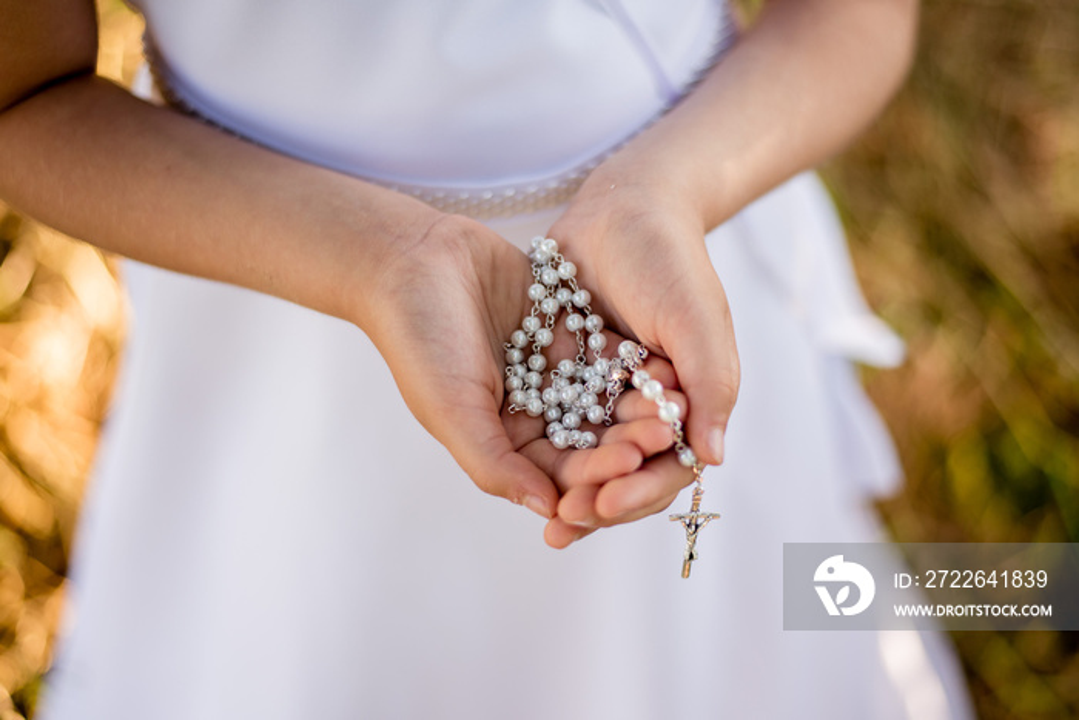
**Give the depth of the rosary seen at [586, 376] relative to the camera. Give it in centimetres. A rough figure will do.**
~46 centimetres

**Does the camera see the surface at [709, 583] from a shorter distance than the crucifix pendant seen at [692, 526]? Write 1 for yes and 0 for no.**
0

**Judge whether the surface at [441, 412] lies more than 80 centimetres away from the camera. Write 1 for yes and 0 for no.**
0

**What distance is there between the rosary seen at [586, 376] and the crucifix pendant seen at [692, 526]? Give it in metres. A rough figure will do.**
~0.07 metres

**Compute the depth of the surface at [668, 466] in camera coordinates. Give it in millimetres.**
~388 millimetres

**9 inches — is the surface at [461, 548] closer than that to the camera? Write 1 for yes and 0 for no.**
0

